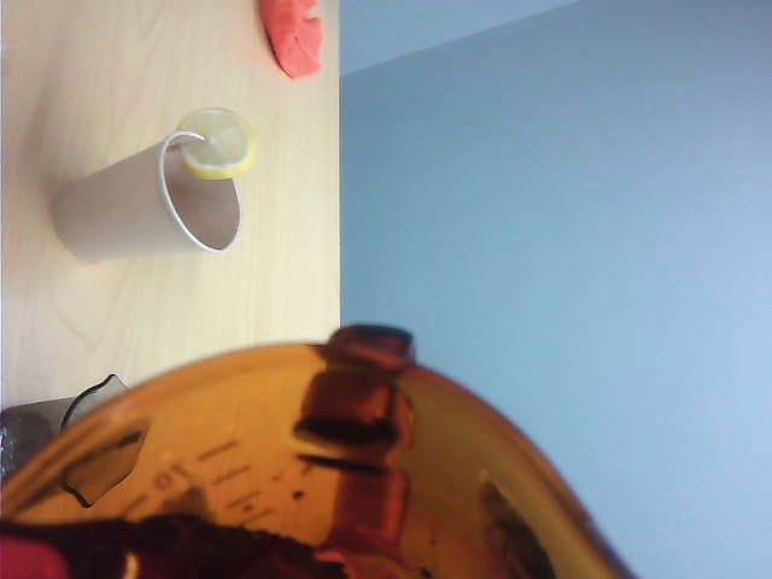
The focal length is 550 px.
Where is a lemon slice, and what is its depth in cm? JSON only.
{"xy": [226, 151], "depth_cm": 34.7}
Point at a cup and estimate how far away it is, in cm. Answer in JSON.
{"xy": [142, 205], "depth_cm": 31.2}
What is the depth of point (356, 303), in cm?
203.1
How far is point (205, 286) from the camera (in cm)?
47.4
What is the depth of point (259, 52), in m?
0.646
